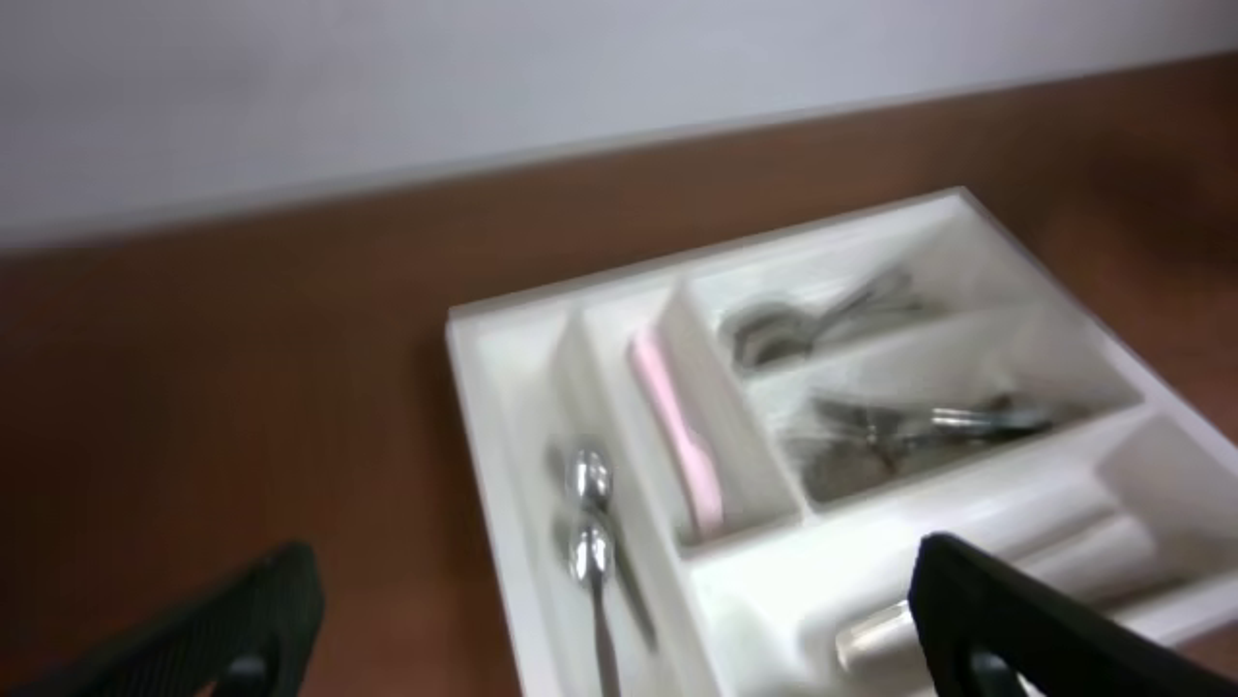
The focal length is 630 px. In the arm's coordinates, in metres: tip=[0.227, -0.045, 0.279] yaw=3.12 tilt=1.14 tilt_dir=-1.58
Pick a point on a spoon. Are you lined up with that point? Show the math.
Spoon: at (590, 548)
Spot straight below the gripper: below the picture
Offset right in the picture ≈ -0.022 m
Offset up in the picture ≈ 0.108 m
Picture right, in the arm's axes = (cos(yaw), sin(yaw)) = (cos(3.12), sin(3.12)) = (-1.000, 0.022)
Picture up, in the arm's axes = (-sin(yaw), cos(yaw)) = (-0.022, -1.000)
Move = offset right * picture right + offset up * picture up = -0.022 * (-1.000, 0.022) + 0.108 * (-0.022, -1.000) = (0.020, -0.108) m
Target = tip + move = (0.227, -0.045) + (0.020, -0.108) = (0.247, -0.153) m
Length of the move = sqrt(0.020^2 + (-0.108)^2) = 0.110 m
Lined up (within 0.02 m)? 0.110 >= 0.02, so no
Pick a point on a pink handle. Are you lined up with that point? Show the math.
Pink handle: at (699, 473)
Spot straight below the gripper: below the picture
Offset right in the picture ≈ 0.046 m
Offset up in the picture ≈ 0.167 m
Picture right, in the arm's axes = (cos(yaw), sin(yaw)) = (cos(3.12), sin(3.12)) = (-1.000, 0.022)
Picture up, in the arm's axes = (-sin(yaw), cos(yaw)) = (-0.022, -1.000)
Move = offset right * picture right + offset up * picture up = 0.046 * (-1.000, 0.022) + 0.167 * (-0.022, -1.000) = (-0.050, -0.166) m
Target = tip + move = (0.227, -0.045) + (-0.050, -0.166) = (0.177, -0.211) m
Length of the move = sqrt((-0.050)^2 + (-0.166)^2) = 0.173 m
Lined up (within 0.02 m)? 0.173 >= 0.02, so no
